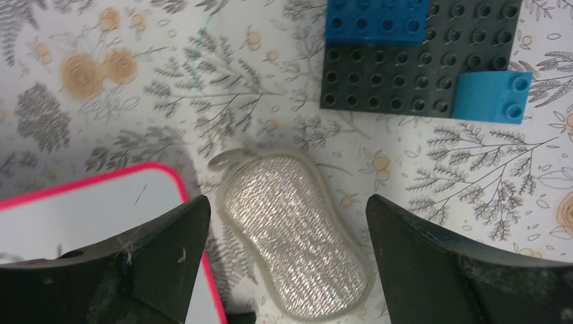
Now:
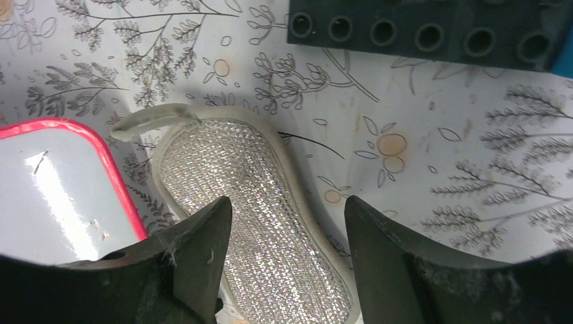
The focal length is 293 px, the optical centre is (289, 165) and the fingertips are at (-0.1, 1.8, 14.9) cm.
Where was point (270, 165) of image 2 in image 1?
[308, 184]
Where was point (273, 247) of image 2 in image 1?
[311, 247]
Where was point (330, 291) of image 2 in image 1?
[354, 273]
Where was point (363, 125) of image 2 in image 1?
[363, 153]
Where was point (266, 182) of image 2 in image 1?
[306, 196]
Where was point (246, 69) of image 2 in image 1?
[288, 125]
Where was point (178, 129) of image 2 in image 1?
[242, 165]
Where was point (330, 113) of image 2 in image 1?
[342, 148]
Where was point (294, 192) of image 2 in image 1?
[326, 201]
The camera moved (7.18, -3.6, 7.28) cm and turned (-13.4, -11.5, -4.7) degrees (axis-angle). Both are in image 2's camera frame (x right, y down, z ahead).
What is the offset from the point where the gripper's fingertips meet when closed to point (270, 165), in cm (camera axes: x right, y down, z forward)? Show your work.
Same point in image 1: (308, 184)
Lens distortion: small
With the camera's turn undone = (308, 184) rotated by (13.4, 11.5, 4.7) degrees = (371, 118)
Parallax in x = 371 - 270 = 101 px
Pixels from centre = 371 - 289 = 82 px
Depth = (focal length * move right - pixels from centre * move ahead) / parallax = (293 * 7.18 - 82 * 7.28) / 101 = (2103.74 - 596.96) / 101 = 1506.78 / 101 = 14.9 cm
Right of the camera = (x - centre x) * depth / focal length = (270 - 289) * 14.9 / 293 = -1.0 cm
Down from the camera = (y - centre y) * depth / focal length = (165 - 165) * 14.9 / 293 = 0.0 cm
Offset = (right, down, depth) - fingertips = (-1.0, 0.0, 14.9) - (-0.1, 1.8, 14.9) = (-0.9, -1.8, 0.0) cm
Would closing now pinch that exact spot? maybe
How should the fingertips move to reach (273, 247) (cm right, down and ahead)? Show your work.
Same point in image 1: (311, 247)
Lens distortion: small
With the camera's turn undone = (311, 247) rotated by (13.4, 11.5, 4.7) degrees = (366, 182)
Parallax in x = 366 - 273 = 93 px
Pixels from centre = 366 - 289 = 77 px
Depth = (focal length * move right - pixels from centre * move ahead) / parallax = (293 * 7.18 - 77 * 7.28) / 93 = (2103.74 - 560.56) / 93 = 1543.18 / 93 = 16.6 cm
Right of the camera = (x - centre x) * depth / focal length = (273 - 289) * 16.6 / 293 = -0.9 cm
Down from the camera = (y - centre y) * depth / focal length = (247 - 165) * 16.6 / 293 = 4.6 cm
Offset = (right, down, depth) - fingertips = (-0.9, 4.6, 16.6) - (-0.1, 1.8, 14.9) = (-0.8, 2.8, 1.7) cm
Would closing now pinch that exact spot? no
